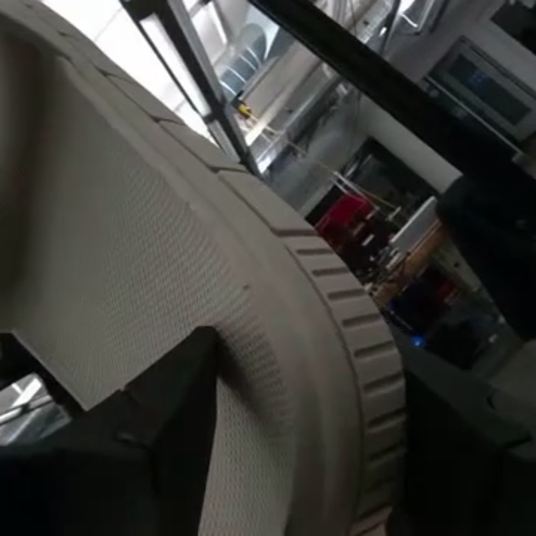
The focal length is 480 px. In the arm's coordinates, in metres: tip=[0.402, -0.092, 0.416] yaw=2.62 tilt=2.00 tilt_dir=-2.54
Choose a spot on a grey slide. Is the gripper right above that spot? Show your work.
Grey slide: pixel (197, 258)
Spot straight below the gripper: (293, 356)
Gap right in the image ~ -0.002 m
Gap up in the image ~ -0.014 m, after correcting for the viewing angle (in raw pixels, the point is above the landing spot)
Image right, in the arm's axes = (cos(yaw), sin(yaw)) = (cos(2.62), sin(2.62)) = (-0.867, 0.498)
Image up, in the arm's axes = (-sin(yaw), cos(yaw)) = (-0.498, -0.867)
Move = gap right * image right + gap up * image up = -0.002 * (-0.867, 0.498) + (-0.014) * (-0.498, -0.867) = (0.009, 0.011) m
Goal = tip + move = (0.402, -0.092) + (0.009, 0.011) = (0.411, -0.081) m
Length of the move = sqrt(0.009**2 + 0.011**2) = 0.014 m
Lined up (within 0.02 m)? 0.014 < 0.02, so yes
